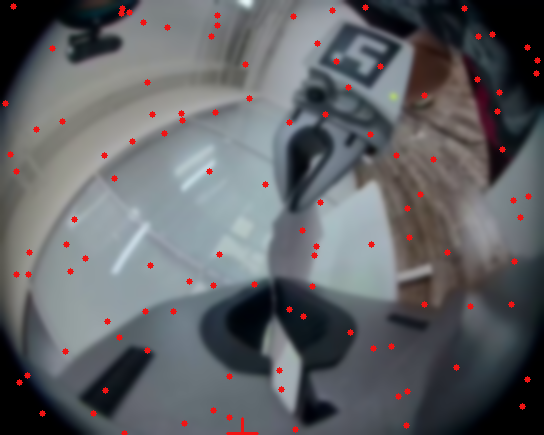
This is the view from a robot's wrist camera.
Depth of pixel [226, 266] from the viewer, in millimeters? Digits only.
555
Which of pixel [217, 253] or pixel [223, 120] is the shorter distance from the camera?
pixel [217, 253]
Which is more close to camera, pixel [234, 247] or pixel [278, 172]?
pixel [278, 172]
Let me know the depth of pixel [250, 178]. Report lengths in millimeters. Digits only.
834
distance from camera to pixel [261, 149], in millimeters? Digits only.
1017
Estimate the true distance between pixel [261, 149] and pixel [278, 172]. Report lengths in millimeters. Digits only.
1033
